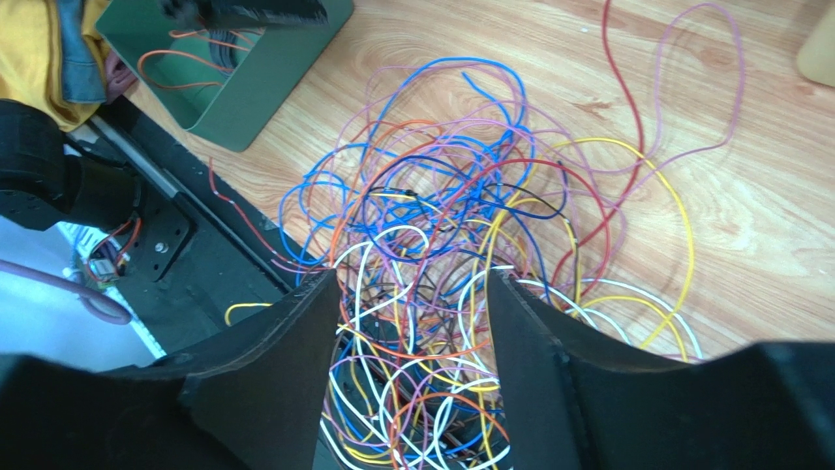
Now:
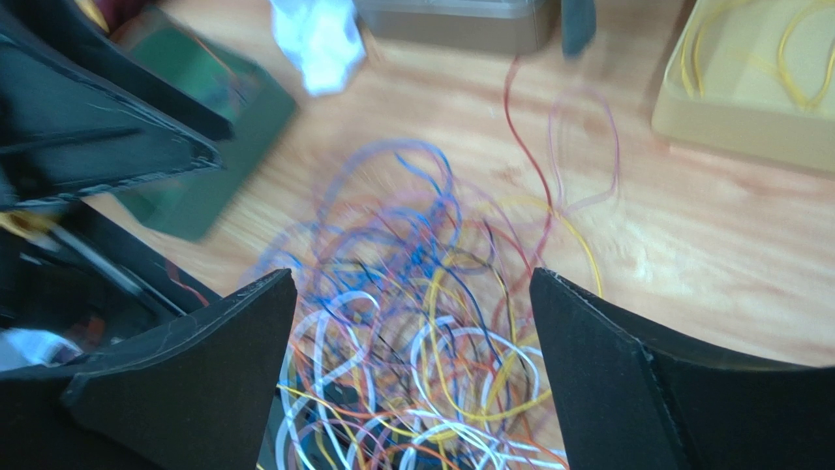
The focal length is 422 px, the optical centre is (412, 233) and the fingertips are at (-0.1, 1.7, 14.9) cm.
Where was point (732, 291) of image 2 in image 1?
out of view
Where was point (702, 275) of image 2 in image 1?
[823, 253]
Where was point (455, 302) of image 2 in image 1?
[514, 248]
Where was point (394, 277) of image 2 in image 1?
[449, 214]
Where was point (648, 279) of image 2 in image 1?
[751, 250]
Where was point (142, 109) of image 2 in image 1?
out of view
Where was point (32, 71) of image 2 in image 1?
out of view
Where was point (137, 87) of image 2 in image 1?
out of view
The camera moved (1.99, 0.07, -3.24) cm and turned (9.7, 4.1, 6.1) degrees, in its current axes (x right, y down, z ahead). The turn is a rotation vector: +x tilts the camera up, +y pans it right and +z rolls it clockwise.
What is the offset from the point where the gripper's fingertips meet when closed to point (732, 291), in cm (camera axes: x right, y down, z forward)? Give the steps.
Match in image 1: out of view, so can't triangulate
Depth by eye: about 26.1 cm
Right of the camera: about 20.1 cm
Down from the camera: about 3.6 cm
From the fingertips = (right, down, depth) - fingertips = (20.1, 3.6, 26.1) - (-0.1, 1.7, 14.9) = (20.2, 1.9, 11.2) cm
Would the fingertips close on that exact spot? no
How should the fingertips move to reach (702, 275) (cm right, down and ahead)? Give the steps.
Match in image 1: (823, 253)
Lens distortion: small
With the camera's turn undone = (823, 253) rotated by (-9.7, -4.1, -6.1) degrees = (776, 282)
Disparity in x = 776 - 702 = 74 px
Pixels from centre = 776 - 412 = 364 px
Depth = (focal length * move right - pixels from centre * move ahead) / disparity = (422 * 1.99 - 364 * (-3.24)) / 74 = (839.78 - (-1179.36)) / 74 = 2019.14 / 74 = 27.3 cm
Right of the camera: about 19.0 cm
Down from the camera: about 2.8 cm
From the fingertips = (right, down, depth) - fingertips = (19.0, 2.8, 27.3) - (-0.1, 1.7, 14.9) = (19.1, 1.1, 12.4) cm
Would the fingertips close on that exact spot? no
